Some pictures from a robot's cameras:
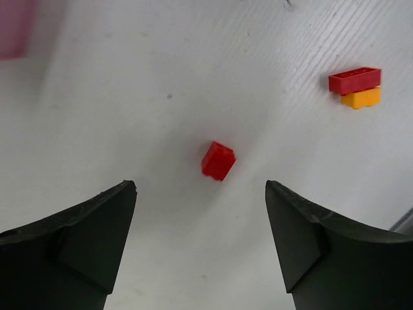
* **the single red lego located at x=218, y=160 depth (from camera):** 170 mm
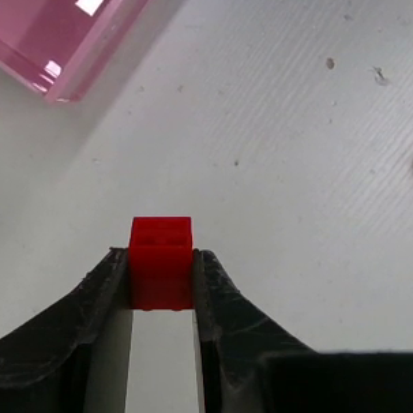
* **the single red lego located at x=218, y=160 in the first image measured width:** 20 mm
